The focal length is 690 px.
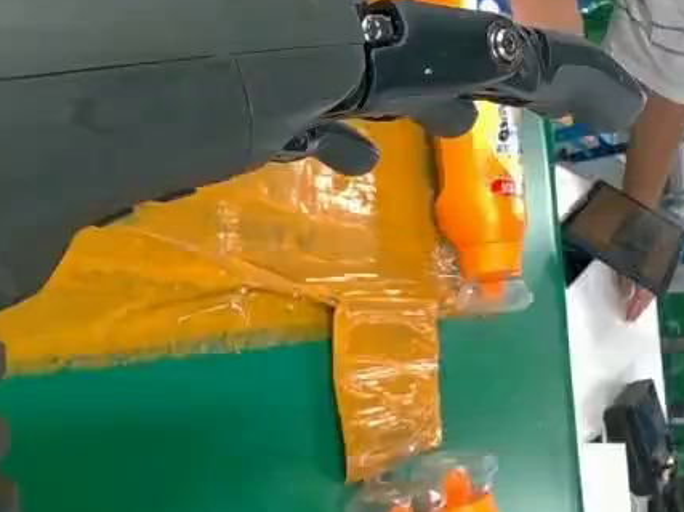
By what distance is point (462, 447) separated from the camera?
562 millimetres

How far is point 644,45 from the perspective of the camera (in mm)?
889

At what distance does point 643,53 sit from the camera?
35.31 inches

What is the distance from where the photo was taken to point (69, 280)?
12.06 inches
